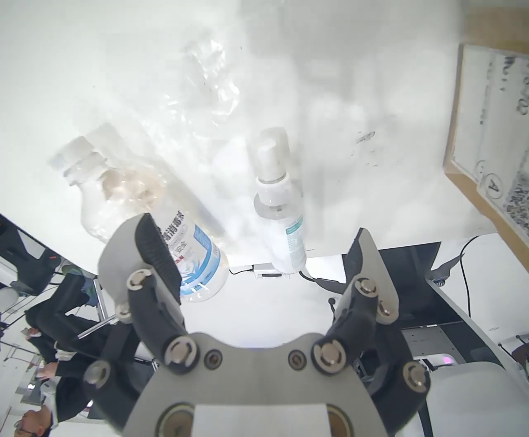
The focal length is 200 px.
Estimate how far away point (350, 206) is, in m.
0.188
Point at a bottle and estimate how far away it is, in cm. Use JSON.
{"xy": [114, 195], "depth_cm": 14.5}
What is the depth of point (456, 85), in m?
0.109
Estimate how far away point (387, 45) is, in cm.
10.0
